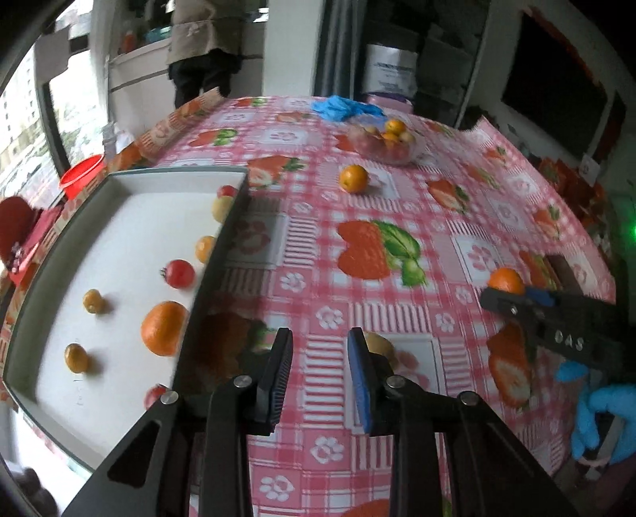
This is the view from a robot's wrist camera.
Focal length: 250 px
Side to side, the width of the loose orange at (354, 179) is about 3.5 cm.
In this image, the depth of the small brown fruit at (380, 345) is roughly 14.7 cm.
Between the tomato at (180, 273) and the white tray at (119, 222), the one that lies farther from the camera is the white tray.
